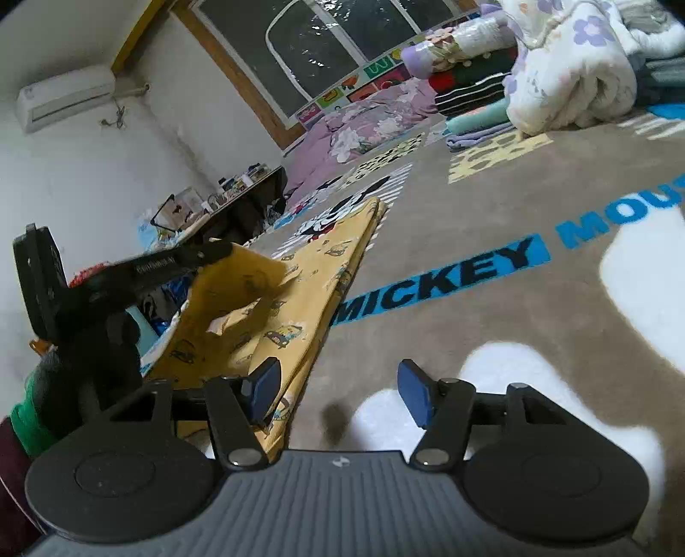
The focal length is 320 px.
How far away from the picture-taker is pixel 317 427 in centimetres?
16.6

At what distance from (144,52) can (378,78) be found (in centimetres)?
191.3

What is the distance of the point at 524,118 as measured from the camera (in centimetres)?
29.6

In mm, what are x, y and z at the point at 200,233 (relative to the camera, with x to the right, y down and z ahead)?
(-676, -277, 1444)

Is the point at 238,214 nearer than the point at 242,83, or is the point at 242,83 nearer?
the point at 242,83

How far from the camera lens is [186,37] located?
5.033 ft

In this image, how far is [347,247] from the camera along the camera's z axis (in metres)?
0.337

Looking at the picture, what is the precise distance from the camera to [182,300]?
1.343 metres

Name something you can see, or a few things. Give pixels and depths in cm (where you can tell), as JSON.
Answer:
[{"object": "rolled floral quilt", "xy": [570, 73], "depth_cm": 19.8}, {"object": "Mickey blanket", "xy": [492, 240], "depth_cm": 20.0}, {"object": "cluttered desk", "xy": [240, 202]}]

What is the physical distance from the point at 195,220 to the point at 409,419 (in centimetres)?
206.2

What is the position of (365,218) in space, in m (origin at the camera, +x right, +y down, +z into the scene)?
(0.032, -0.084, 0.370)

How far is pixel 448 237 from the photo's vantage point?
243 mm

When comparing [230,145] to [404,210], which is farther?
[230,145]

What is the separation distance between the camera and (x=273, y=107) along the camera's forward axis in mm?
1788

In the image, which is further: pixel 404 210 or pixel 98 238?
pixel 98 238

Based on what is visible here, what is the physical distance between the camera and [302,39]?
143.0 centimetres

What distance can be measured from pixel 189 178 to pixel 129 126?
670 mm

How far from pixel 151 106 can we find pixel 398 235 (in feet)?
8.813
